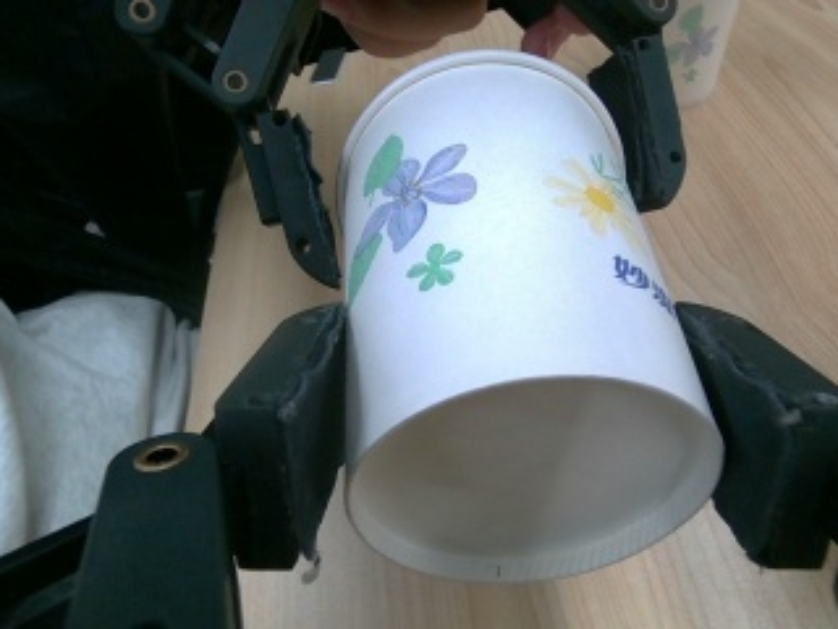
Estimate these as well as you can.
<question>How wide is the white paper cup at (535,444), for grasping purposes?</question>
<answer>4.6 cm.</answer>
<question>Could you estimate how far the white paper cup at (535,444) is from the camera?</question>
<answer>7.2 cm.</answer>
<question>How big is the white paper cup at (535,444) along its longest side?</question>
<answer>8.8 cm.</answer>
